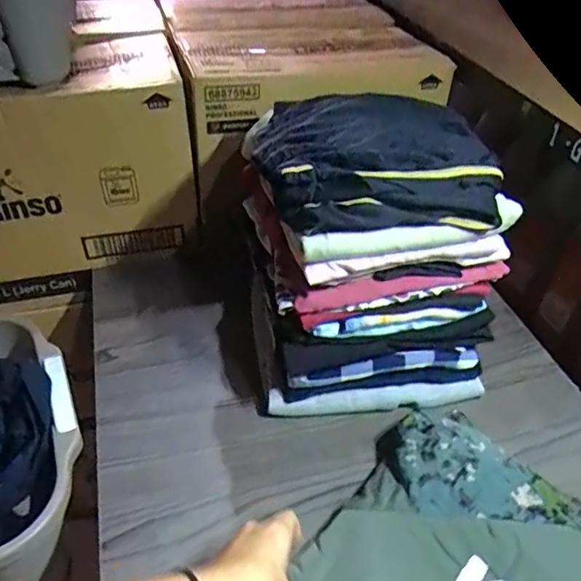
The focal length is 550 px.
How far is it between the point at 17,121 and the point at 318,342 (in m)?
0.483

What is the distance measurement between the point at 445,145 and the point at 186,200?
427mm

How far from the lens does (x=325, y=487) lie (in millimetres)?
611

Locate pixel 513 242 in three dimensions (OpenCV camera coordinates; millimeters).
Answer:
(428, -92, 1064)

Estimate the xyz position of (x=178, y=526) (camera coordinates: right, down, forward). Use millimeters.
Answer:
(-114, 241, 566)

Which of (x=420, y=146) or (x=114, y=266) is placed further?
(x=114, y=266)

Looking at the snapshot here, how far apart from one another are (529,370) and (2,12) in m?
0.771

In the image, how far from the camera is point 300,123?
616 mm

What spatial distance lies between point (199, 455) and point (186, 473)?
27 millimetres

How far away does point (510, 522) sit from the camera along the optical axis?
548 mm

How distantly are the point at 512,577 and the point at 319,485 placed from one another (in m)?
0.206

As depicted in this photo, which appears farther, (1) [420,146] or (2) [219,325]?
(2) [219,325]

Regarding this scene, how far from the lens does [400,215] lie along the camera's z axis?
529 millimetres

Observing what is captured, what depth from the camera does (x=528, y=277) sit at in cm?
107.0

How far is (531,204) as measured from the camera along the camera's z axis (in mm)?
1023

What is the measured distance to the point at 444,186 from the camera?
21.06 inches

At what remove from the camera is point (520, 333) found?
0.793 meters

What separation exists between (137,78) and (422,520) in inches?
28.40

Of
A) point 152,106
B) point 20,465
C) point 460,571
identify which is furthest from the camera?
point 152,106

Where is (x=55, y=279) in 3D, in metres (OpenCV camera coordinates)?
(-0.375, -0.017, 0.885)

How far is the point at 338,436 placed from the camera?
2.155ft

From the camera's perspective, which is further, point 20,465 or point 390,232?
point 20,465

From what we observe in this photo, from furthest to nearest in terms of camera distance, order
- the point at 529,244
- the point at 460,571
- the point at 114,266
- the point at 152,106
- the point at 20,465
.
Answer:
the point at 529,244 → the point at 114,266 → the point at 152,106 → the point at 20,465 → the point at 460,571
